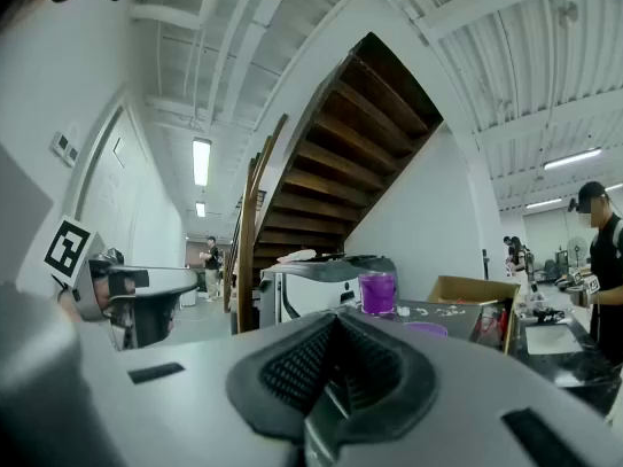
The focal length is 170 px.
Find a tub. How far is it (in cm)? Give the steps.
Position in the image: (376, 293)
Edge pixels: (361, 293), (396, 293)
Apparent span = 396 − 361 = 35 px
Actual span ≈ 15.3 cm
Depth = focal length × actual span ÷ apparent span = 170 × 15.3 ÷ 35 = 74.3 cm
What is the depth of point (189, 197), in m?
3.314
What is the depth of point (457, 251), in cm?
143.4
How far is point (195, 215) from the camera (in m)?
3.837
